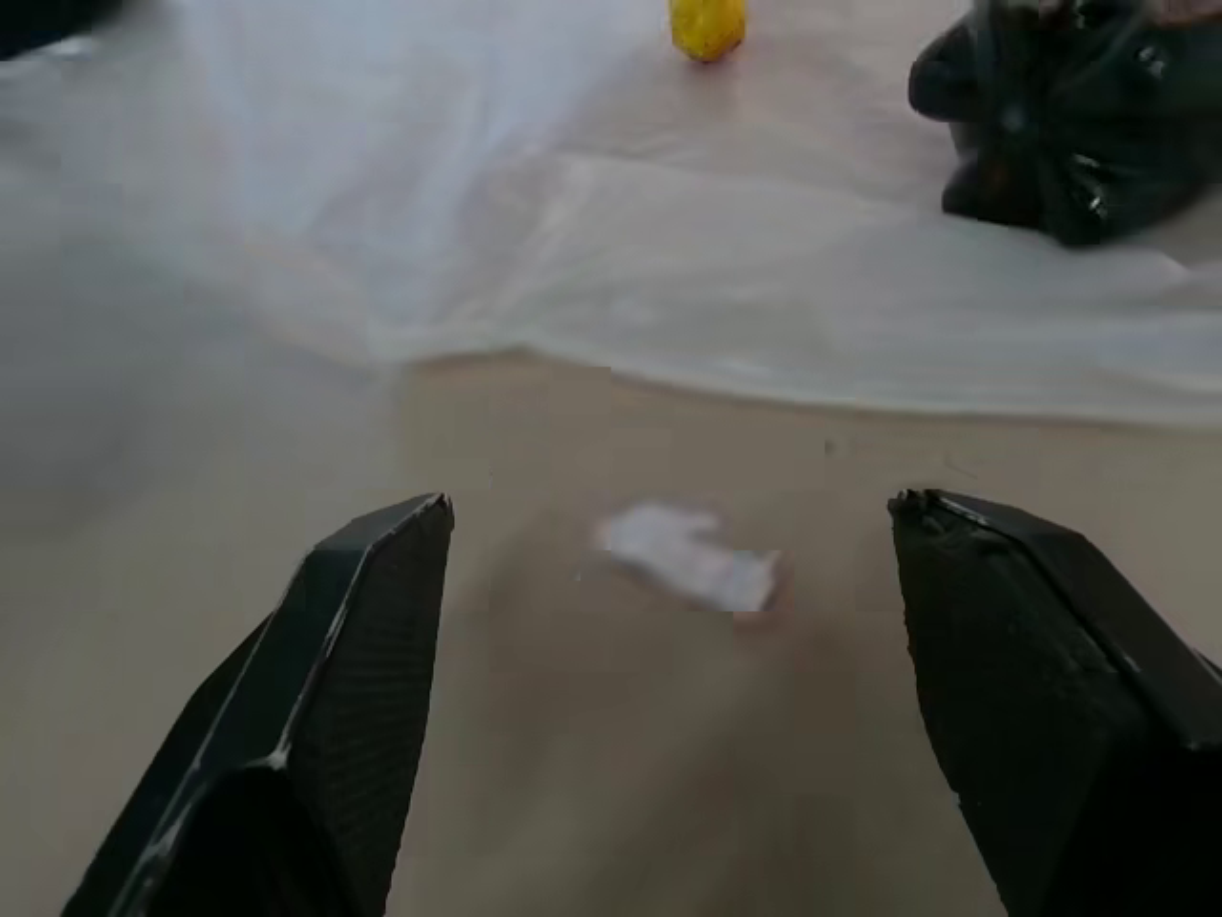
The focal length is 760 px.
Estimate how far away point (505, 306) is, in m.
0.156
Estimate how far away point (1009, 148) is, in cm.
14.0
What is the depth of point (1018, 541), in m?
0.072
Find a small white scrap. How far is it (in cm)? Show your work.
Pixel: (690, 558)
Edges: (619, 515), (771, 591)
Size in the image = √((771 − 619)² + (591 − 515)²) = 170 px
True size ≈ 2.7 cm
Distance from the camera = focal length × true size / size in the image = 760 × 2.7 / 170 = 12.1 cm
